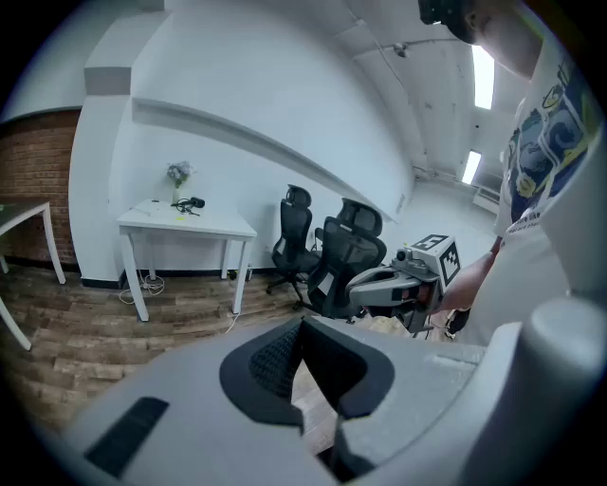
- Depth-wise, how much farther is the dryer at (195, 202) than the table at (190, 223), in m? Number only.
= 0.31
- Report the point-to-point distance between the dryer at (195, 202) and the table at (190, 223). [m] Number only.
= 0.45
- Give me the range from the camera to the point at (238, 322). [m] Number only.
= 1.08
